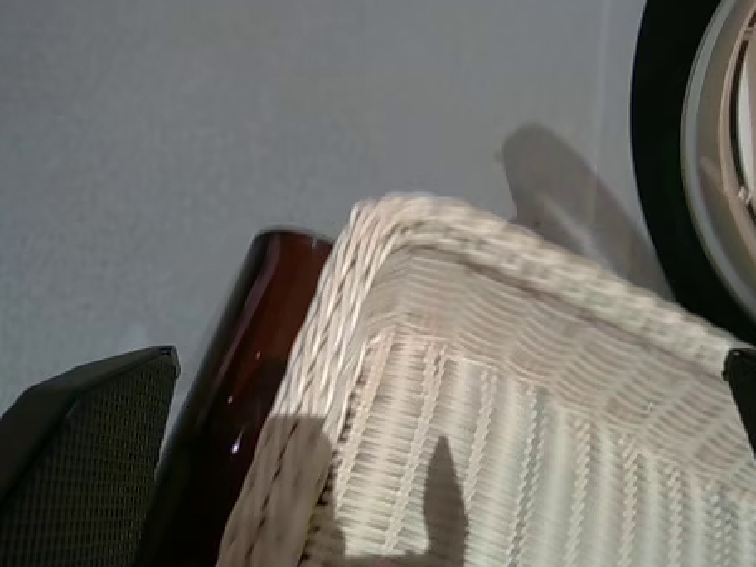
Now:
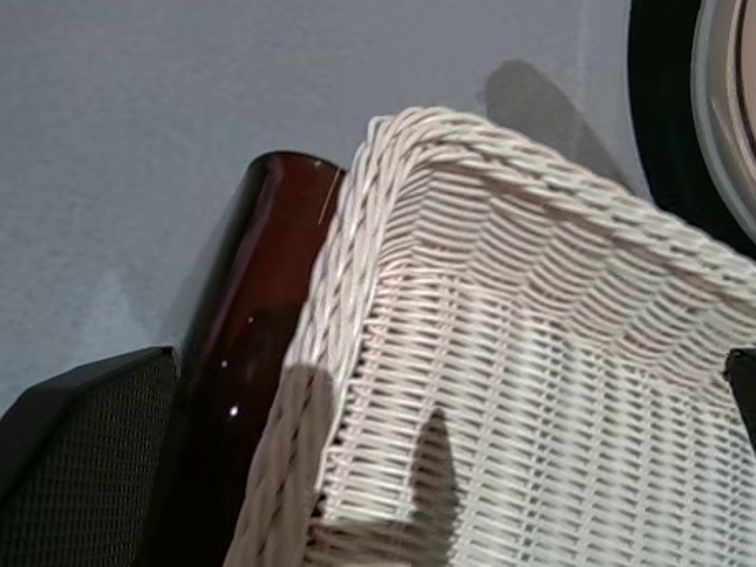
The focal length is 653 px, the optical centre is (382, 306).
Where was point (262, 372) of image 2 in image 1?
[249, 437]
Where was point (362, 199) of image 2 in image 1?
[339, 283]
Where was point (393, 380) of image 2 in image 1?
[380, 442]
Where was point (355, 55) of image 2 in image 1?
[376, 120]
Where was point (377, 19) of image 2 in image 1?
[398, 85]
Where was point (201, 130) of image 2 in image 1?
[227, 191]
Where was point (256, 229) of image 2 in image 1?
[252, 302]
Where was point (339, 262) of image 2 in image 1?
[314, 341]
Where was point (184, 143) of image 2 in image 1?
[211, 204]
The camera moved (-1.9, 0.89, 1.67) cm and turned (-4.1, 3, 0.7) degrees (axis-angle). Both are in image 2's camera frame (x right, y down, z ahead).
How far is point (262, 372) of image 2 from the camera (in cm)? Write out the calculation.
Same point in image 1: (249, 437)
Lens distortion: small
With the camera's turn undone = (249, 437) rotated by (4.1, -3, -0.7) degrees = (216, 392)
Disparity in x = 216 - 262 = -46 px
Pixels from centre = 216 - 382 = -166 px
Depth = (focal length × move right - pixels from centre × move ahead) / disparity = (653 × (-1.9) - (-166) × 1.67) / (-46) = (-1240.7 - (-277.22)) / (-46) = -963.48 / (-46) = 20.9 cm
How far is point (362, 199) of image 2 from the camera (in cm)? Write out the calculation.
Same point in image 1: (339, 283)
Lens distortion: small
With the camera's turn undone = (339, 283) rotated by (4.1, -3, -0.7) degrees = (304, 237)
Disparity in x = 304 - 362 = -58 px
Pixels from centre = 304 - 382 = -78 px
Depth = (focal length × move right - pixels from centre × move ahead) / disparity = (653 × (-1.9) - (-78) × 1.67) / (-58) = (-1240.7 - (-130.26)) / (-58) = -1110.44 / (-58) = 19.1 cm
